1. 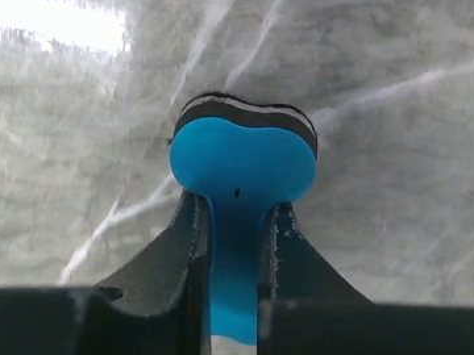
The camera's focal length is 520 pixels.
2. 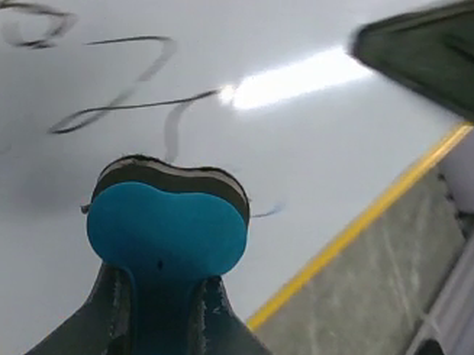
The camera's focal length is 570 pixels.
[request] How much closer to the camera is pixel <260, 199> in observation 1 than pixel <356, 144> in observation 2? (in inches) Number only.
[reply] 4.8
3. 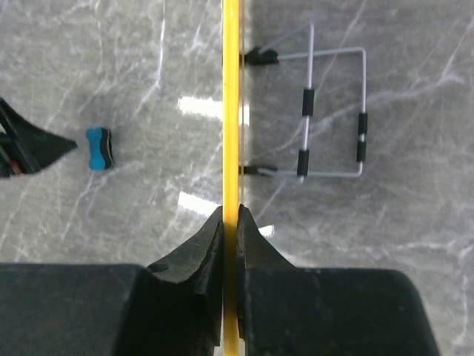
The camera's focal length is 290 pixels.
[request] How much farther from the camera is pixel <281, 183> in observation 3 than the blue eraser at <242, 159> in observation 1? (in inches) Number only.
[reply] 10.6
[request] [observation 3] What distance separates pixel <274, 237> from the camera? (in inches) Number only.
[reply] 16.0
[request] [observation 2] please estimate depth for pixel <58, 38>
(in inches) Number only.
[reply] 8.6
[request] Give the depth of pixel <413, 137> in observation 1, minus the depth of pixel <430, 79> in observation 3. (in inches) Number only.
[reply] -6.9
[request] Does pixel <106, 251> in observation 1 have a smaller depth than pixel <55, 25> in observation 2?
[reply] yes
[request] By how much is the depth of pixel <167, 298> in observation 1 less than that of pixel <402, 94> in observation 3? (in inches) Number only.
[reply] 10.3
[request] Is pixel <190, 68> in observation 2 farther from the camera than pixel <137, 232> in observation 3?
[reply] no
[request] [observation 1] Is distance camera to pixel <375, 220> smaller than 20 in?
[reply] yes
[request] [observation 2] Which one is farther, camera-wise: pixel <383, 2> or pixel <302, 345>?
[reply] pixel <302, 345>
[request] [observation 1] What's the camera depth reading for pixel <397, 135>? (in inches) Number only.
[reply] 5.9
